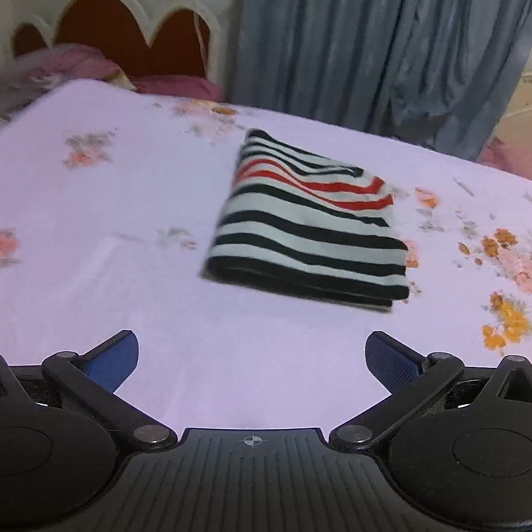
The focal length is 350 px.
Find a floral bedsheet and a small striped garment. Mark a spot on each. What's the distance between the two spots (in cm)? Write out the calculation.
Floral bedsheet: at (91, 218), depth ≈ 37.8 cm
Small striped garment: at (309, 226), depth ≈ 39.2 cm
Offset across the image ≈ 25.4 cm
Depth offset = 39.2 − 37.8 = 1.4 cm
Straight-line distance = √(offset across the image² + depth offset²) = √(25.4² + 1.4²) = 25.4 cm
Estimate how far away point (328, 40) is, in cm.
135.8
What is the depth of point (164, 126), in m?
0.56
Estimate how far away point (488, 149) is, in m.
1.47
